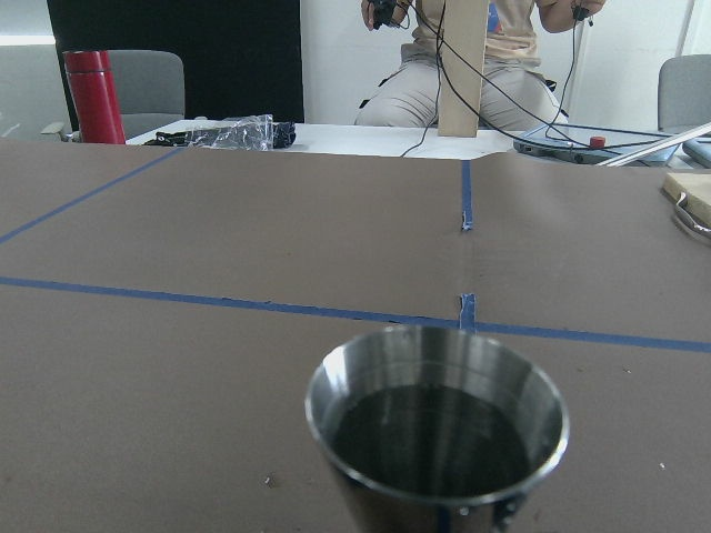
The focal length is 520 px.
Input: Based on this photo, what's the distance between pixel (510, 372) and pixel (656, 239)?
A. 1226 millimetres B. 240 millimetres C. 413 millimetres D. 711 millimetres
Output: C
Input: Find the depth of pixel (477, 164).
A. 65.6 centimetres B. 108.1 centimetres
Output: A
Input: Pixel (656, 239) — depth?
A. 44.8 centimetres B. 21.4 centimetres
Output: A
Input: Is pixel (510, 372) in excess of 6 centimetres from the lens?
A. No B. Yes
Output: B
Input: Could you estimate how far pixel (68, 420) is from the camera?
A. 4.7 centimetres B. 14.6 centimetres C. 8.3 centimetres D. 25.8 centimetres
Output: D
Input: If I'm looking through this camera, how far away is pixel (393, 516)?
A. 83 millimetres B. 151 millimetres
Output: A
